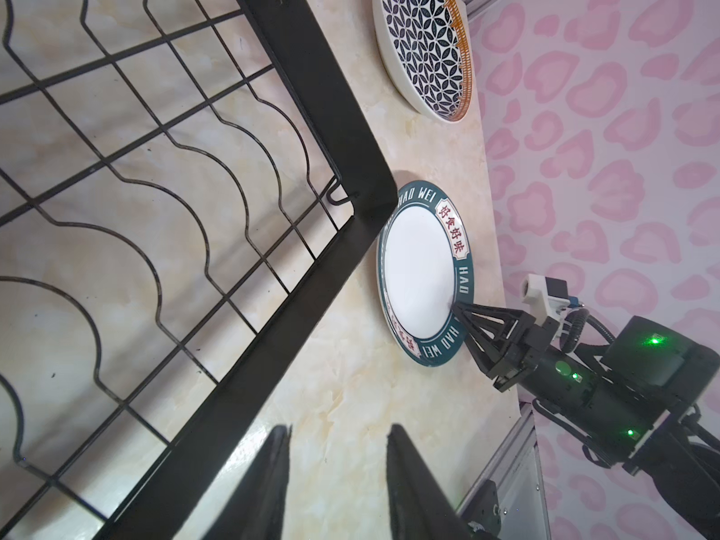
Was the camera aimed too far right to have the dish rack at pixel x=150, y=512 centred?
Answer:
yes
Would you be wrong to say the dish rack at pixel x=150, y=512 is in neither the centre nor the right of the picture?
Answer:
no
